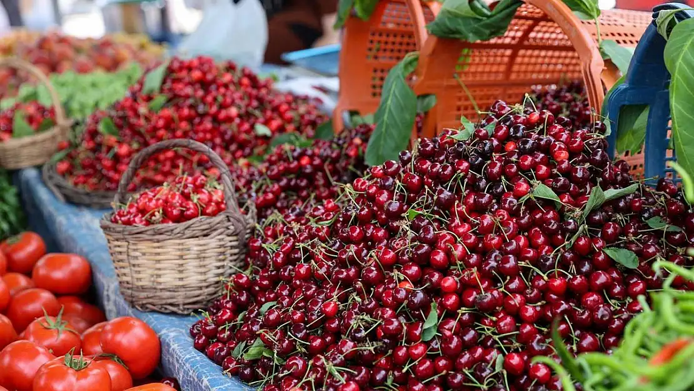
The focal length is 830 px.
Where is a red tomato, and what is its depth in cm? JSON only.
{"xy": [132, 345], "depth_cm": 106.2}
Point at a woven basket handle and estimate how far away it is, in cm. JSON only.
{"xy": [187, 145], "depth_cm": 115.5}
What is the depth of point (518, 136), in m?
0.96
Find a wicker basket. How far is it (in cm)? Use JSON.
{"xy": [178, 247], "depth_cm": 111.7}
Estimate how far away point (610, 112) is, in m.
1.00
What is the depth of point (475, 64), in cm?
129.4
